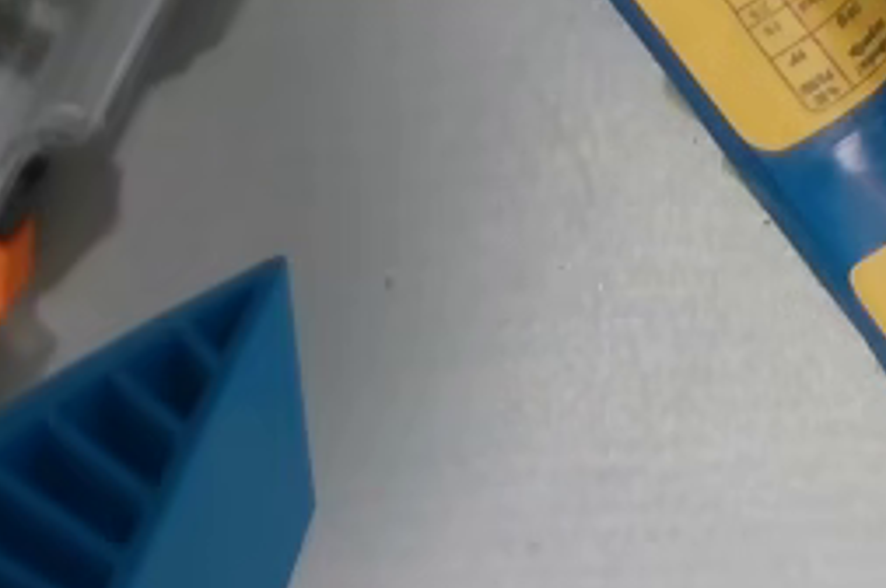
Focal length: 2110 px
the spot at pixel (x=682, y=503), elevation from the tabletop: 0.00 m
